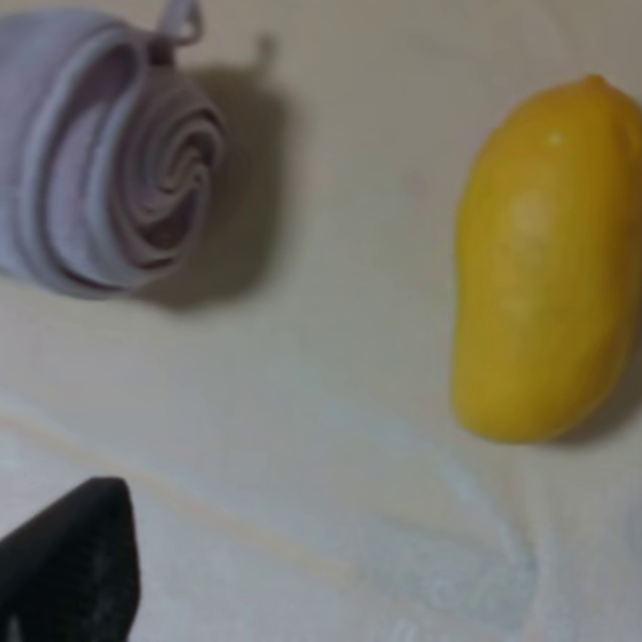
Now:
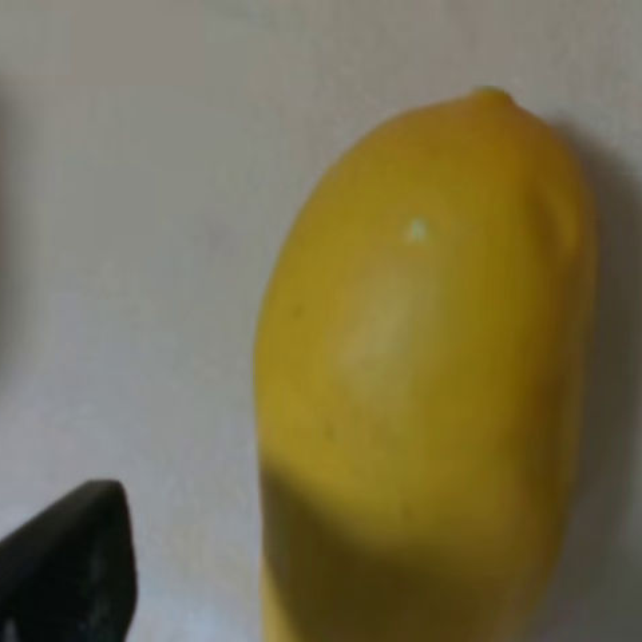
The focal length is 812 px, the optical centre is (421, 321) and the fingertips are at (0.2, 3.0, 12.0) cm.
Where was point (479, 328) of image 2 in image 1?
[585, 191]
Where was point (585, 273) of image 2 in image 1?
out of view
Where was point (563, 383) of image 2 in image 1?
[631, 231]
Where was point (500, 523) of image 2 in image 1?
[594, 305]
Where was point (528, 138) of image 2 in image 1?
[613, 97]
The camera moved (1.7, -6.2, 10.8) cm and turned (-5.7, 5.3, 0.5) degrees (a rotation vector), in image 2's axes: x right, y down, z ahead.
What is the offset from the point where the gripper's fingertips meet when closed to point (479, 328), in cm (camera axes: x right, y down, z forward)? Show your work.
Match in image 1: (585, 191)
Lens distortion: small
With the camera's turn undone = (585, 191) rotated by (5.7, -5.3, -0.5) degrees = (509, 108)
Parallax in y = 108 − 328 = -220 px
Pixels from centre = 108 − 321 = -213 px
Depth = (focal length × move down − pixels from centre × move ahead) / parallax = (812 × (-6.2) − (-213) × 10.8) / (-220) = (-5034.4 − (-2300.4)) / (-220) = -2734 / (-220) = 12.4 cm
Right of the camera = (x − centre x) × depth / focal length = (479 − 421) × 12.4 / 812 = 0.9 cm
Down from the camera = (y − centre y) × depth / focal length = (328 − 321) × 12.4 / 812 = 0.1 cm
Offset = (right, down, depth) − fingertips = (0.9, 0.1, 12.4) − (0.2, 3.0, 12.0) = (0.7, -2.9, 0.4) cm
Between the fingers? no
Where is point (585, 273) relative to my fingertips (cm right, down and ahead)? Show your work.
Match in image 1: out of view, so can't triangulate
Depth by eye ≈ 13.8 cm
Right of the camera = (x − centre x) × depth / focal length = (585 − 421) × 13.8 / 812 = 2.8 cm
Down from the camera = (y − centre y) × depth / focal length = (273 − 321) × 13.8 / 812 = -0.8 cm
Offset = (right, down, depth) − fingertips = (2.8, -0.8, 13.8) − (0.2, 3.0, 12.0) = (2.6, -3.8, 1.8) cm
Between the fingers? no
